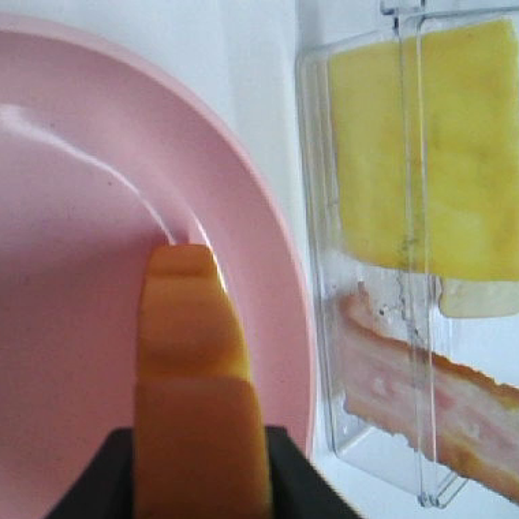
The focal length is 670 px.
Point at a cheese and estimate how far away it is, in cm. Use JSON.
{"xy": [466, 231], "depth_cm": 22.7}
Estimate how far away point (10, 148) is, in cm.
16.7
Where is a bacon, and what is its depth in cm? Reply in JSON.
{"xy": [500, 437], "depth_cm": 24.0}
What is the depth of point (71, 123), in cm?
17.3
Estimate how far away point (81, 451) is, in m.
0.106
